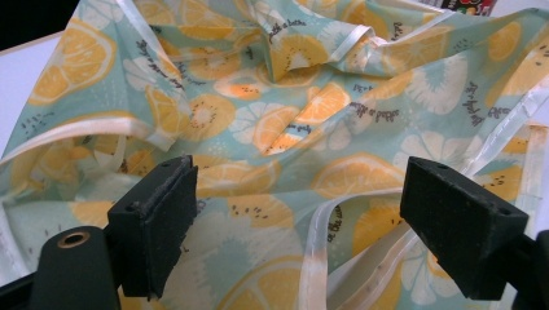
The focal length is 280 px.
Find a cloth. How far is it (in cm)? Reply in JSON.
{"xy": [302, 91], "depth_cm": 21.3}
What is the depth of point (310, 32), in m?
0.199
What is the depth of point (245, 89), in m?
0.219
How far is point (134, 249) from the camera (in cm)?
6.4
